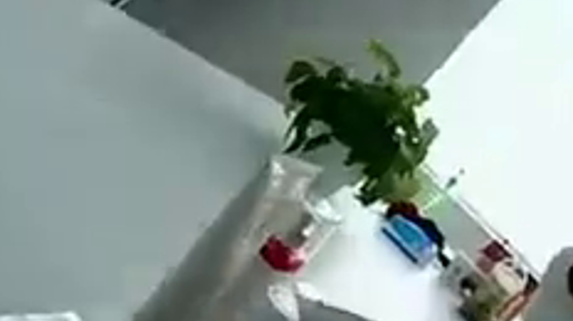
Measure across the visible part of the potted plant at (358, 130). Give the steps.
True size ~ 31.0 cm
Edges: (344, 67), (375, 202)
Size in the image = sqrt((375 - 344)**2 + (202 - 67)**2) = 139 px
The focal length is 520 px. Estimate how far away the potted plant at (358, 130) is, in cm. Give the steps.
Depth = focal length * true size / size in the image = 520 * 31.0 / 139 = 116.0 cm
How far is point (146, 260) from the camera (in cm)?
45.0
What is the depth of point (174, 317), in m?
0.30
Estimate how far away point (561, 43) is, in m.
2.48
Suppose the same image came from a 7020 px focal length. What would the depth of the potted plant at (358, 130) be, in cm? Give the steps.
Depth = focal length * true size / size in the image = 7020 * 31.0 / 139 = 1565.6 cm
